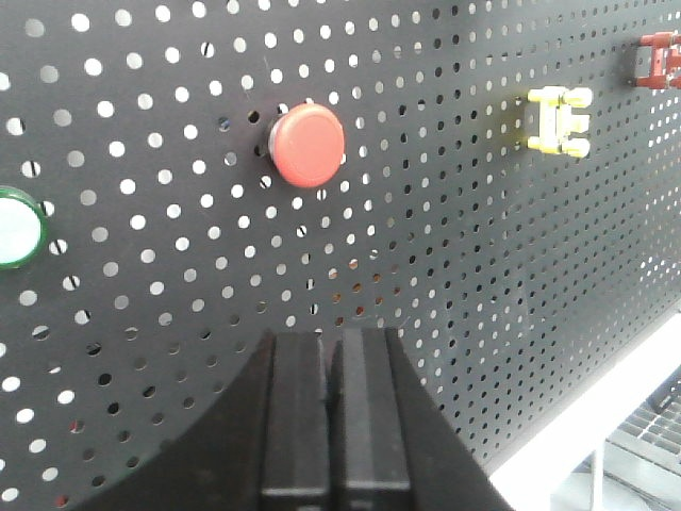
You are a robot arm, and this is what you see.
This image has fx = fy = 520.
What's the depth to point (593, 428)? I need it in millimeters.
496mm
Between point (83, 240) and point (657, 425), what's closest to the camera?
point (83, 240)
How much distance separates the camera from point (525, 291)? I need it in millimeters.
415mm
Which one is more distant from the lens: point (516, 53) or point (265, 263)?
point (516, 53)
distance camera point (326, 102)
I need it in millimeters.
267mm
